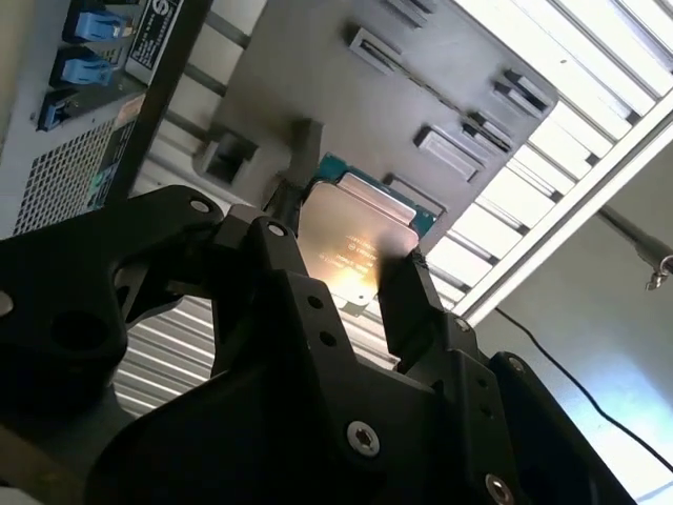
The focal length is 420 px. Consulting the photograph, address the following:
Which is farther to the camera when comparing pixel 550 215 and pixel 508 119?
pixel 550 215

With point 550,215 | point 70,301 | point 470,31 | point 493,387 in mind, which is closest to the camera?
point 70,301

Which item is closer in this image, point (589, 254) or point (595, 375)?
point (589, 254)

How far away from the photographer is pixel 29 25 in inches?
5.54

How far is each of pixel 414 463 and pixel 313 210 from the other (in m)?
0.08

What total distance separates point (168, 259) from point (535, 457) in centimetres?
9.4

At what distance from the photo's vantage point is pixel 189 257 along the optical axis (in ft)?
0.33

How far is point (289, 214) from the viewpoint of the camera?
12.7 cm

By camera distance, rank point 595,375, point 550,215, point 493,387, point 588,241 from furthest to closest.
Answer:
point 595,375, point 588,241, point 550,215, point 493,387

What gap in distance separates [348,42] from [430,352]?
25.6 cm

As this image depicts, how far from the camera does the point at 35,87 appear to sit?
162 mm

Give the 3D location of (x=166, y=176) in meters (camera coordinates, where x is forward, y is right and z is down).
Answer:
(0.351, -0.143, -0.064)

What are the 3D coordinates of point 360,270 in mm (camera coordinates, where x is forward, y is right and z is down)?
(145, 8, 7)

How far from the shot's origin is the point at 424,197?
0.35 metres

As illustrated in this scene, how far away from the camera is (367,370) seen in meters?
0.09

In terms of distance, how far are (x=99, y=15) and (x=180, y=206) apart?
0.407 ft

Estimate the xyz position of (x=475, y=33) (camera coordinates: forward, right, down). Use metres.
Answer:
(0.293, 0.100, -0.155)

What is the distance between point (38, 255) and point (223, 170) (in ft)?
0.83

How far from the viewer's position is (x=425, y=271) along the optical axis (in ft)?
0.47

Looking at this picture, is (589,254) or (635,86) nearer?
(635,86)

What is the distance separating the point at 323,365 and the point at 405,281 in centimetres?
7.4

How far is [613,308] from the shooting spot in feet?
4.92

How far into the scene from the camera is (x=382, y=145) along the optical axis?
33.3 centimetres
